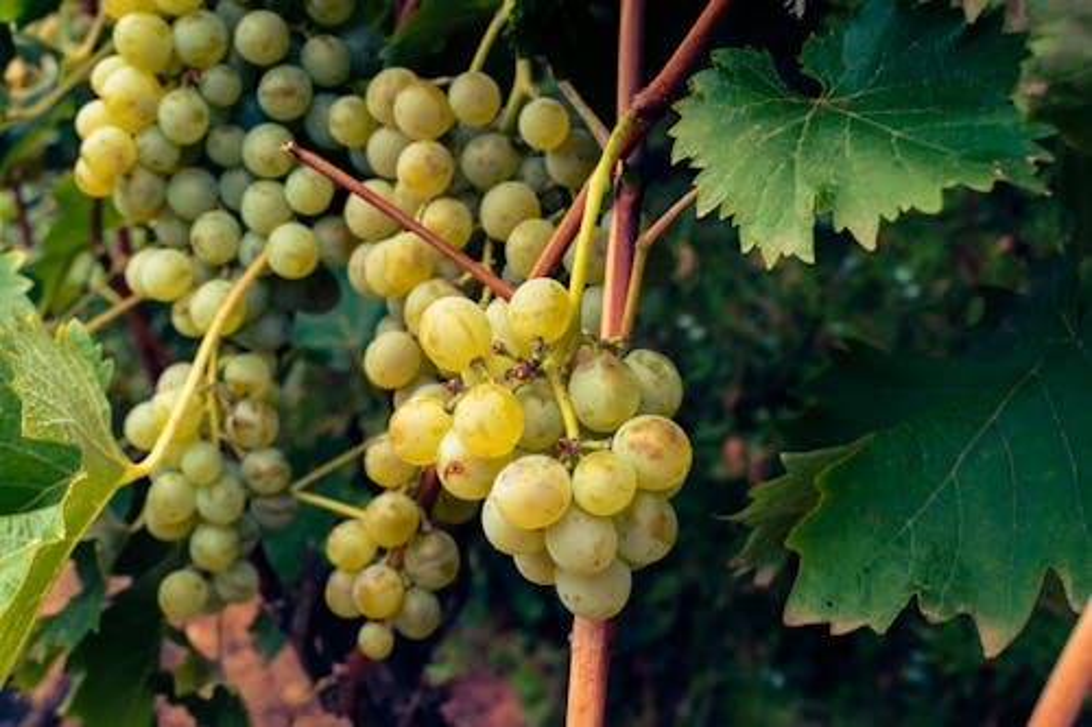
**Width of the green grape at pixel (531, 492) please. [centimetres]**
~1.6 centimetres

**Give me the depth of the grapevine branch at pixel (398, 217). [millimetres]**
~452 millimetres

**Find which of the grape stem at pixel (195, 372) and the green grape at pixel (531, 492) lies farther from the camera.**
the grape stem

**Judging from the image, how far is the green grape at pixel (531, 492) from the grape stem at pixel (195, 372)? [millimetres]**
~169 millimetres

